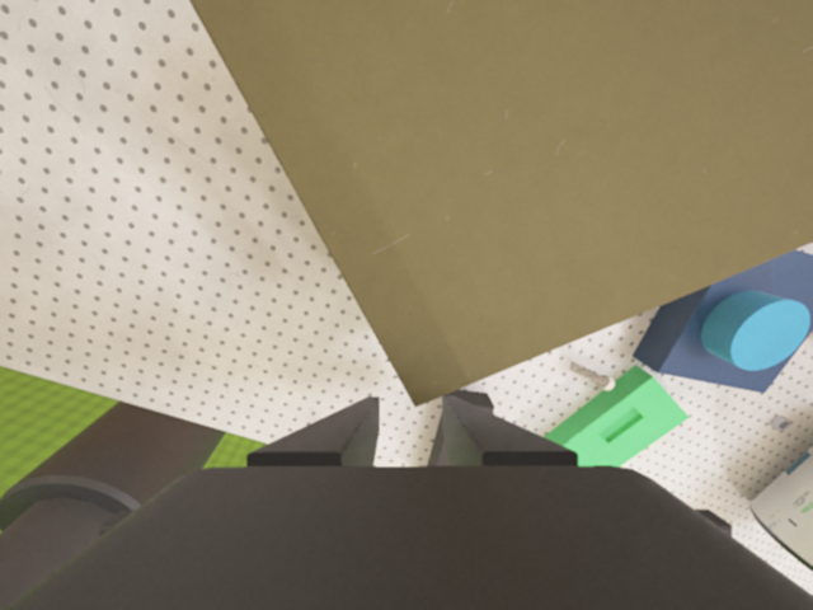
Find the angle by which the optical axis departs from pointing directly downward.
Approximately 21 deg.
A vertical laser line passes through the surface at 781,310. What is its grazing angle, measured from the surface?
Approximately 90 deg.
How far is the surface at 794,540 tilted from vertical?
Approximately 5 deg.
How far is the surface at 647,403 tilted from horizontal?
Approximately 0 deg.
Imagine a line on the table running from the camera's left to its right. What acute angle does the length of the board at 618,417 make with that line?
Approximately 47 deg.
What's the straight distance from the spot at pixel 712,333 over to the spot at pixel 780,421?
Approximately 14 cm.
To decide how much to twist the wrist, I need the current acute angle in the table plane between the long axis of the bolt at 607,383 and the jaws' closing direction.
Approximately 29 deg.
